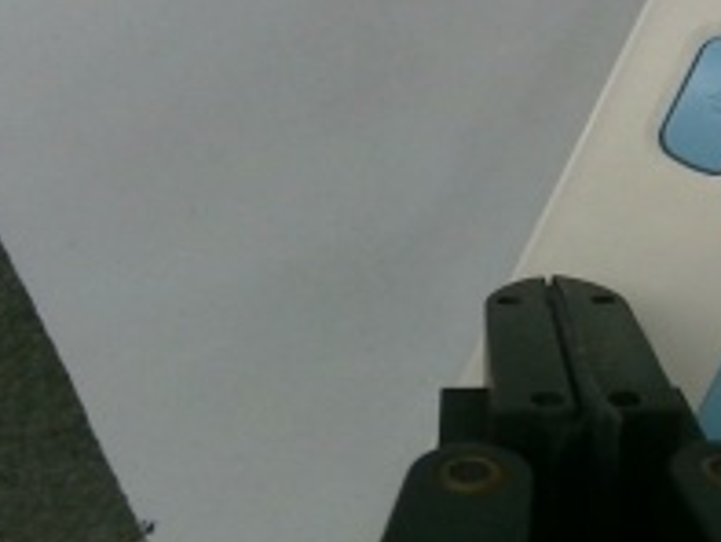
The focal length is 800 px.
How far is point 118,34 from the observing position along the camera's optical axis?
174 mm

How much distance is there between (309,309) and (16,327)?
0.999 metres

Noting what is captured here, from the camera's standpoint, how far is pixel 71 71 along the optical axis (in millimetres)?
177

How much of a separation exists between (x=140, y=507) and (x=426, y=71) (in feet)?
0.338

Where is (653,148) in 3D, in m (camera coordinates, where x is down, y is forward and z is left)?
(-0.017, 0.105, -0.041)

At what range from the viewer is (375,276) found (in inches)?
5.91

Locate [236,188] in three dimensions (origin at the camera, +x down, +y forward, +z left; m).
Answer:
(-0.016, 0.162, 0.024)

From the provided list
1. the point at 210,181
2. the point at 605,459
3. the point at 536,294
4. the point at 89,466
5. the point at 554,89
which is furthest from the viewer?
the point at 89,466

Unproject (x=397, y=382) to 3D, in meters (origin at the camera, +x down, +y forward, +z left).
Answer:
(0.021, 0.147, -0.007)

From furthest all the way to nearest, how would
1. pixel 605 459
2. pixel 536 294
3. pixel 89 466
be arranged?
pixel 89 466 > pixel 536 294 > pixel 605 459

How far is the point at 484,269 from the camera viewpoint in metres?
0.142

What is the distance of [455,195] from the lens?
14.5 cm

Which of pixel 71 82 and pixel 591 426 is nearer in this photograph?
pixel 591 426

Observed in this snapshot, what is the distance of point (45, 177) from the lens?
0.587ft

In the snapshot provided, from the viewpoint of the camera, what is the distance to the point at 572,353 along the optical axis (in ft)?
0.268

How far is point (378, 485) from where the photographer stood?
0.485 feet

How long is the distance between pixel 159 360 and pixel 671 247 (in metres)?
0.105

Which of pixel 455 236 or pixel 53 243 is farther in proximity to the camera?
pixel 53 243

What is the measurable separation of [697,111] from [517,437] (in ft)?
0.185

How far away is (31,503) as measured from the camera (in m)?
1.038

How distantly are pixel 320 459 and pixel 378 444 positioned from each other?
0.012m

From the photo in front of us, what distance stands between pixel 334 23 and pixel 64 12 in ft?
0.202

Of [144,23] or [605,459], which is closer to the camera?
[605,459]
